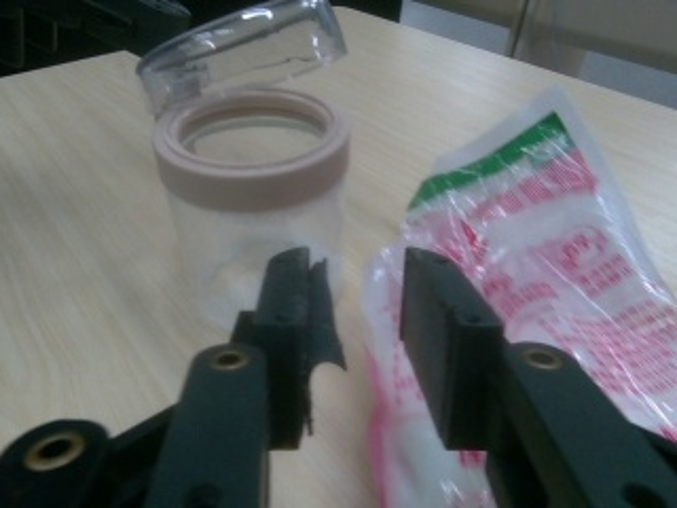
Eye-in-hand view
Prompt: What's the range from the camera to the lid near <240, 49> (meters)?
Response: 0.154 meters

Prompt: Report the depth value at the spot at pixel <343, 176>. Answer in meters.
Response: 0.187 meters

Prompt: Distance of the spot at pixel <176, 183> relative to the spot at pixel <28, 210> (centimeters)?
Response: 18.3 centimeters

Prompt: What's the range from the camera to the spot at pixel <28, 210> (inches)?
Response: 11.3 inches

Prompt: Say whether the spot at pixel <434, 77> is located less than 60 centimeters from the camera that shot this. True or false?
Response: True

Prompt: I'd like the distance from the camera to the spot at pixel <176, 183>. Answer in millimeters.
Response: 169 millimeters

